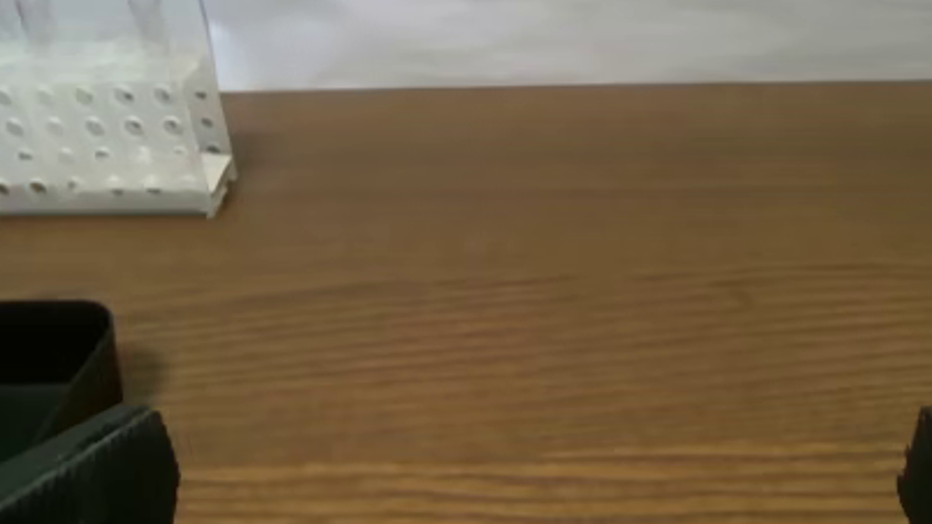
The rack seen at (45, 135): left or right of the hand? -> left
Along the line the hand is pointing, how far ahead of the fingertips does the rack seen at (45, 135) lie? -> 0.327 meters
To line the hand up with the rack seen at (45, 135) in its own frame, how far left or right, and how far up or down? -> 0.290 meters left, 0.090 meters down
